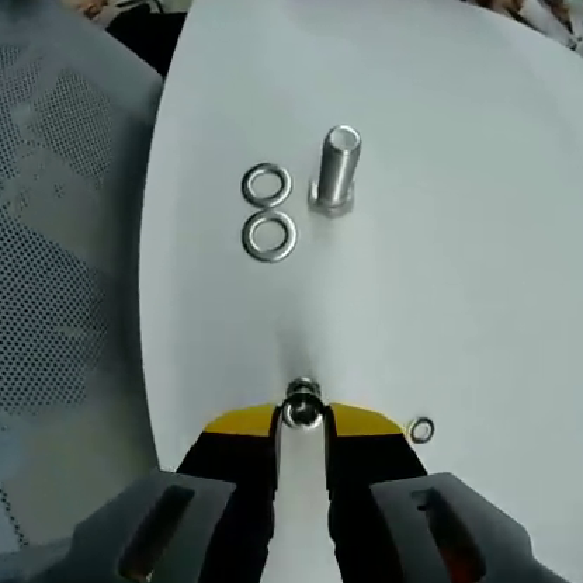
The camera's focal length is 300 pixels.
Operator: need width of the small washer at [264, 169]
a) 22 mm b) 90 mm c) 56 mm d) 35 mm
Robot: d
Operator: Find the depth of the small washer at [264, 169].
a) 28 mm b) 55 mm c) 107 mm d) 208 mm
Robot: d
